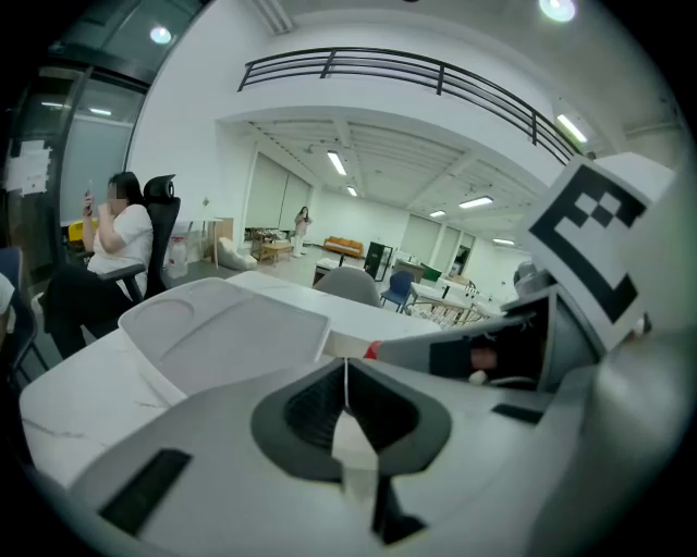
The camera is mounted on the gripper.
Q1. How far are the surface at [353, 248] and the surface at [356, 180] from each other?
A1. Approx. 6.9 ft.

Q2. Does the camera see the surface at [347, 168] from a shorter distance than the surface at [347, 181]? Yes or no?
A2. Yes.

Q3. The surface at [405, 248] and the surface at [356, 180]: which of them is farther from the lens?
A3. The surface at [405, 248].

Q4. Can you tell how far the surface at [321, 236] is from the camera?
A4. Approx. 17.5 ft.

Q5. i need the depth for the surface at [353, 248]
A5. Approx. 17.1 ft.

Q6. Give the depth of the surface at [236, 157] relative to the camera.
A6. Approx. 7.3 ft.

